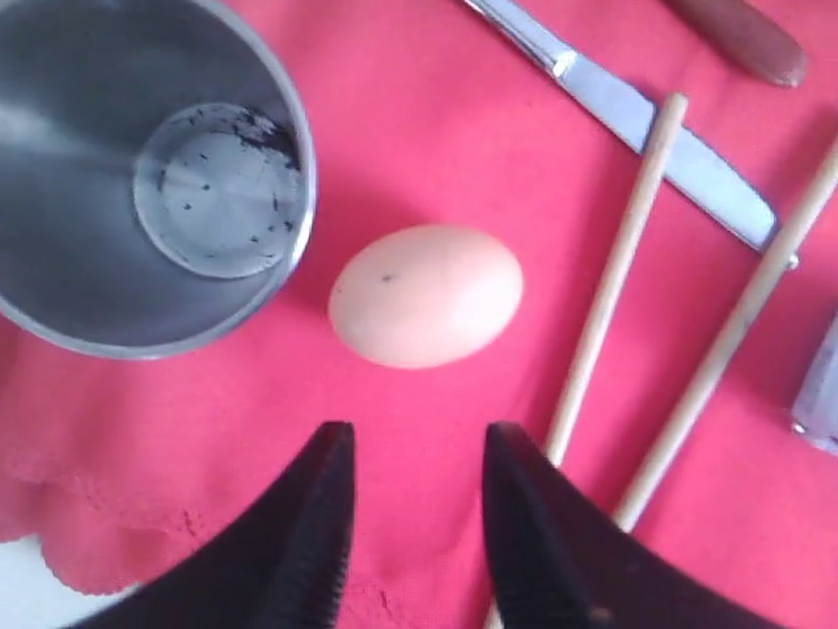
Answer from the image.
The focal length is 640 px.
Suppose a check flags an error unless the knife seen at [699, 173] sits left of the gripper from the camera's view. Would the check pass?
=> no
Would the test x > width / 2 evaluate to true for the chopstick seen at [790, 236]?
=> yes
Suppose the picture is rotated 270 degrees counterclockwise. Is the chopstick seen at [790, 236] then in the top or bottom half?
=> bottom
